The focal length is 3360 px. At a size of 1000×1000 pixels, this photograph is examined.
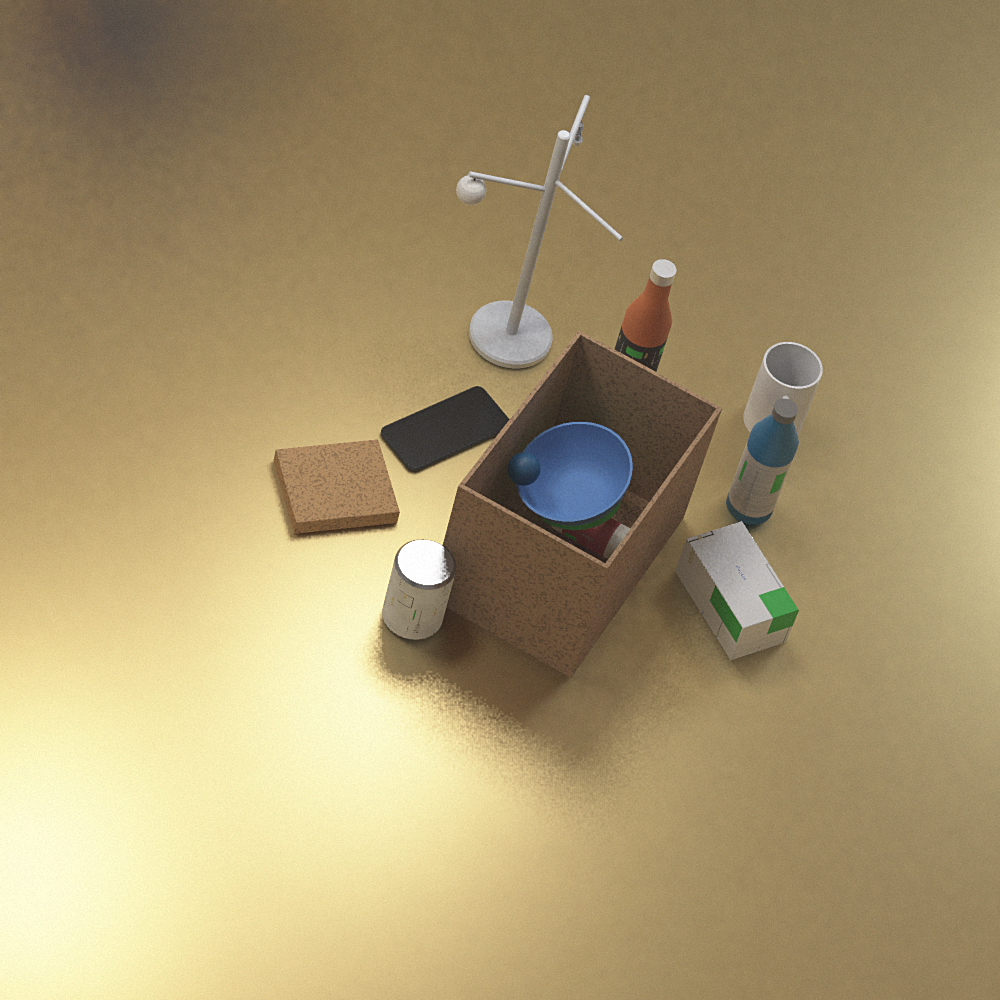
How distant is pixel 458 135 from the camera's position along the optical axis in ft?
14.972

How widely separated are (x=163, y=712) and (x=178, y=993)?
0.371 m

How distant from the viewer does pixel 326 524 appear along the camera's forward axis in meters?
4.098

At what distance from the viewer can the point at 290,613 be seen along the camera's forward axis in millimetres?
4023

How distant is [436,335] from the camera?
4335 mm

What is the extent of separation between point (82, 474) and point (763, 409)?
2.847 feet

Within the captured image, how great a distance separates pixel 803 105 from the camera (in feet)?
15.475

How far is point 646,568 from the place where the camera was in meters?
4.145

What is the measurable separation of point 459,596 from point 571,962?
19.41 inches

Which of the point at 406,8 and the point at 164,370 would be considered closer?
the point at 164,370

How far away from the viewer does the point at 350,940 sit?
3.760 meters

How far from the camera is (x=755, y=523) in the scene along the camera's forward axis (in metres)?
4.231

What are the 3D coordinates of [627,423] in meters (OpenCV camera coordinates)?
(0.157, -0.094, 4.144)

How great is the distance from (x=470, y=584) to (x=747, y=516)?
1.345 ft

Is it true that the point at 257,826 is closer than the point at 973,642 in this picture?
Yes

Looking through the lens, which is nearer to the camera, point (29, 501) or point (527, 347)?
point (29, 501)

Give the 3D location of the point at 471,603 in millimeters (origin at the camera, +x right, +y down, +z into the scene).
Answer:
(-34, 124, 4038)
